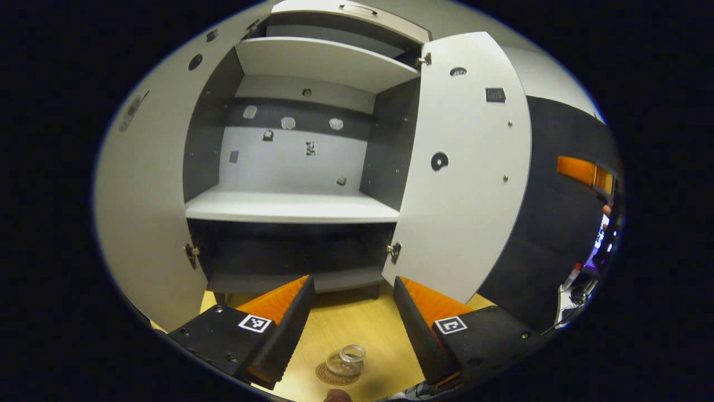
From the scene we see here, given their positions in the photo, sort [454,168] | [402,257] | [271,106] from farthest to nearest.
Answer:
[271,106]
[402,257]
[454,168]

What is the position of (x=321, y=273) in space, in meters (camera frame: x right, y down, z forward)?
(-0.082, 0.184, 0.379)

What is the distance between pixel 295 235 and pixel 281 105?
469mm

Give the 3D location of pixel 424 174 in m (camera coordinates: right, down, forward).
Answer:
(0.132, -0.064, 0.322)

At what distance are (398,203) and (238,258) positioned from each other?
42.7cm

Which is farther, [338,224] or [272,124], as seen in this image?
[338,224]

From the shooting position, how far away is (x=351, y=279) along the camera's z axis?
1.237 feet

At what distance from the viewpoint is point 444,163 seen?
0.281m

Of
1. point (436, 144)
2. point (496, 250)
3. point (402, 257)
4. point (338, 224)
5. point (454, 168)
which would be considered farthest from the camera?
point (338, 224)

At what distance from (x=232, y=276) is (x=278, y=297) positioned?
0.312 meters

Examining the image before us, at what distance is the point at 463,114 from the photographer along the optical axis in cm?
23.4

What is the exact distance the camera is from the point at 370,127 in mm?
552

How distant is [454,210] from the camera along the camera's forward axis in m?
0.259

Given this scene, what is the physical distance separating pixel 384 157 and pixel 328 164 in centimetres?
17.8

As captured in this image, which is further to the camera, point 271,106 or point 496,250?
point 271,106

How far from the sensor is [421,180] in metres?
0.328

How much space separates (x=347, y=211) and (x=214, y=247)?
0.388 m

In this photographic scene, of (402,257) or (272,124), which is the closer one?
(402,257)

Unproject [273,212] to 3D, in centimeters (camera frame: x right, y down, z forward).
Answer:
(-13.8, 1.6, 27.4)

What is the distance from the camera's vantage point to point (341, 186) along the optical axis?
578 mm

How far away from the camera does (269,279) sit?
0.323m

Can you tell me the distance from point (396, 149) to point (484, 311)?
428 mm

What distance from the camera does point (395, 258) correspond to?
36.6 cm
